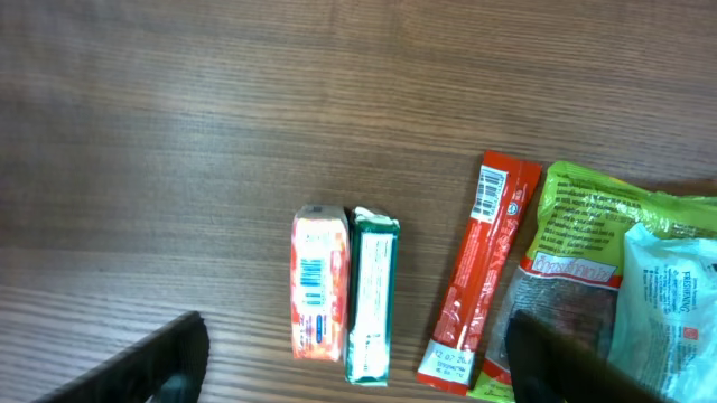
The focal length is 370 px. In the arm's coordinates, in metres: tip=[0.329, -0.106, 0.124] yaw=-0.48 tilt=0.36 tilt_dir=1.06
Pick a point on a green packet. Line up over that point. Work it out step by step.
Green packet: pixel (374, 231)
Where the gripper would land: (355, 247)
Offset right in the picture ≈ 0.010 m
Offset up in the picture ≈ 0.009 m
Picture right, in the arm's axes = (cos(yaw), sin(yaw)) = (cos(-0.48), sin(-0.48)) = (0.887, -0.462)
Picture up, in the arm's axes = (-sin(yaw), cos(yaw)) = (0.462, 0.887)
Move = offset right × picture right + offset up × picture up = 0.010 × (0.887, -0.462) + 0.009 × (0.462, 0.887) = (0.013, 0.003) m
New position = tip + move = (0.329, -0.106) + (0.013, 0.003) = (0.342, -0.103) m
Length of the move = √(0.013² + 0.003²) = 0.013 m
Lined up before moving (within 0.02 m)? 0.013 < 0.02, so yes
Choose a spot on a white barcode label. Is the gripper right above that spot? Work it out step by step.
White barcode label: pixel (491, 180)
Where the gripper would land: (355, 247)
Offset right in the picture ≈ 0.083 m
Offset up in the picture ≈ 0.036 m
Picture right, in the arm's axes = (cos(yaw), sin(yaw)) = (cos(-0.48), sin(-0.48)) = (0.887, -0.462)
Picture up, in the arm's axes = (-sin(yaw), cos(yaw)) = (0.462, 0.887)
Move = offset right × picture right + offset up × picture up = 0.083 × (0.887, -0.462) + 0.036 × (0.462, 0.887) = (0.090, -0.006) m
New position = tip + move = (0.329, -0.106) + (0.090, -0.006) = (0.419, -0.112) m
Length of the move = √(0.090² + (-0.006)²) = 0.090 m
Lined up (within 0.02 m)? 0.090 ≥ 0.02, so no
